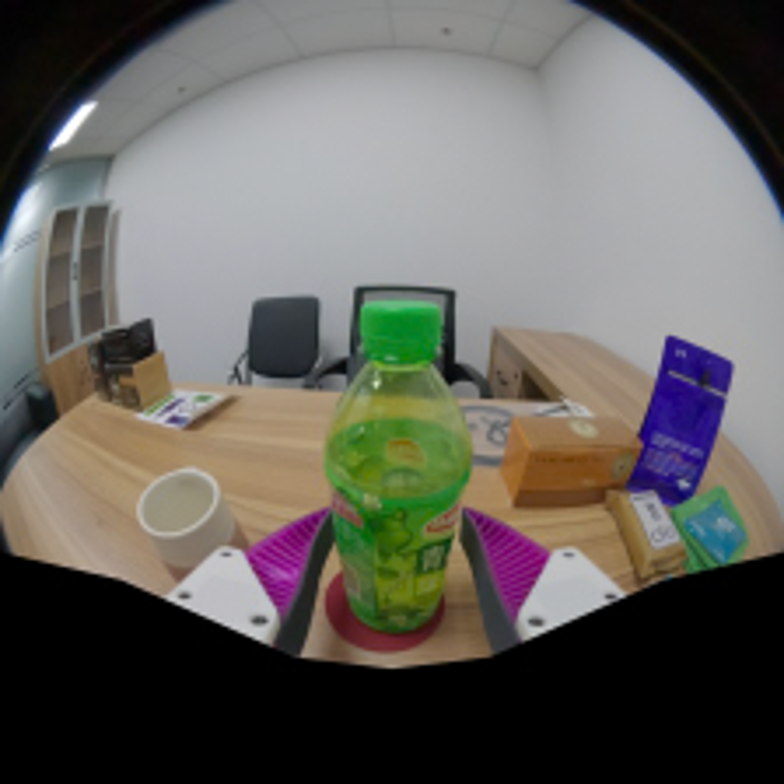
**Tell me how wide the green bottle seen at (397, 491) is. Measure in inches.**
approx. 2.1 inches

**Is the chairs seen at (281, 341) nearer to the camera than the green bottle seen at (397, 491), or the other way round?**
the green bottle

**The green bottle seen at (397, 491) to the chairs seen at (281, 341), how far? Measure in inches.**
approx. 53.6 inches

